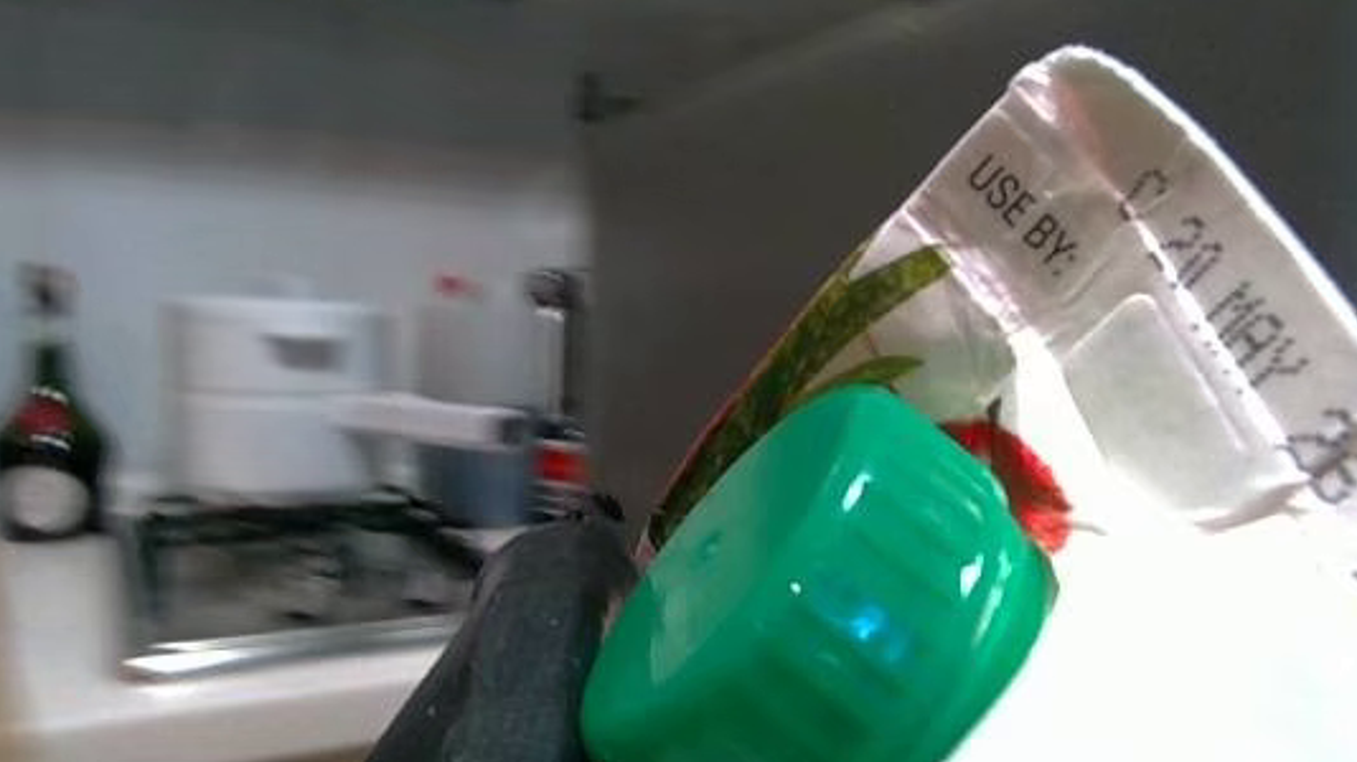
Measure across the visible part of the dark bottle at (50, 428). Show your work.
Physical span ≈ 23.2 cm
Opposite edges: (50, 267), (50, 539)
Span in pixels = 539 - 267 = 272 px
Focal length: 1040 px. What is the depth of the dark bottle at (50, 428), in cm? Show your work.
Depth = focal length * physical span / span in pixels = 1040 * 23.2 / 272 = 88.7 cm
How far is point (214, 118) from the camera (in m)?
0.993
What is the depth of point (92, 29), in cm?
93.7
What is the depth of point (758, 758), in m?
0.063
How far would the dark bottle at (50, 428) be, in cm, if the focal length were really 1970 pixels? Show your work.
Depth = focal length * physical span / span in pixels = 1970 * 23.2 / 272 = 168.0 cm
